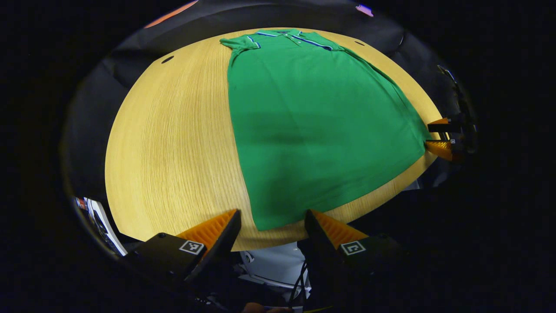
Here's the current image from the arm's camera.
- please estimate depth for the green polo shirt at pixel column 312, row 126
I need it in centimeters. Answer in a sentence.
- From where the picture was taken, the green polo shirt at pixel column 312, row 126 is about 16.4 centimeters away.
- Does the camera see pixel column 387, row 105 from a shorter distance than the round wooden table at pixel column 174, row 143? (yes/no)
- No
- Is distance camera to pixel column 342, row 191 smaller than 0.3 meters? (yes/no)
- Yes
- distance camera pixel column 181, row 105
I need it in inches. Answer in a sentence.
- Pixel column 181, row 105 is at a depth of 6.7 inches.
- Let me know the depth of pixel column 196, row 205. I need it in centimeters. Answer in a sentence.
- The depth of pixel column 196, row 205 is 13.5 centimeters.
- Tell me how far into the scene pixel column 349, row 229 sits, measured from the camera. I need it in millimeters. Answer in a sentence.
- The estimated depth of pixel column 349, row 229 from the camera is 93 millimeters.
